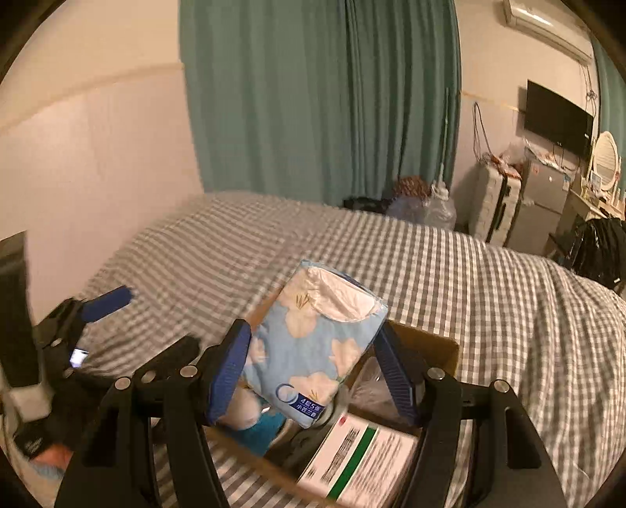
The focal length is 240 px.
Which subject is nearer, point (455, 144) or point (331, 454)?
point (331, 454)

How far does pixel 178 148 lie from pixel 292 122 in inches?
28.99

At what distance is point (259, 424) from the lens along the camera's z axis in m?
0.201

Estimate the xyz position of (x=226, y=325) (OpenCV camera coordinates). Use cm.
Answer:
(-13.7, 10.1, 36.2)

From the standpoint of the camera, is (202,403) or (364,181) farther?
(364,181)

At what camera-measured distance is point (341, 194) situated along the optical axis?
2.053 m

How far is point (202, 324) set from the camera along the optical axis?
0.367 m

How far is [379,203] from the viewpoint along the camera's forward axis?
219.2cm

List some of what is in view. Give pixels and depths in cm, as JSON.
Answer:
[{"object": "blue tissue pack", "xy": [313, 344], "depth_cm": 10.8}]

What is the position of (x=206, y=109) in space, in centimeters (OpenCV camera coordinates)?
(-38.1, -55.2, 68.1)

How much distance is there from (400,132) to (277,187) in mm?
1331

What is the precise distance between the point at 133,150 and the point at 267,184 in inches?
28.62

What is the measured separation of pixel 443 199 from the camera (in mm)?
1346

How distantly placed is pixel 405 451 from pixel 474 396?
133 mm

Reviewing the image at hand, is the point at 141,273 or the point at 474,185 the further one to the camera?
the point at 474,185

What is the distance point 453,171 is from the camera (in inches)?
66.43

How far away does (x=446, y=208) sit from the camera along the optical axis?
132.4 centimetres

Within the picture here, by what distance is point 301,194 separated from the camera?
1427 millimetres
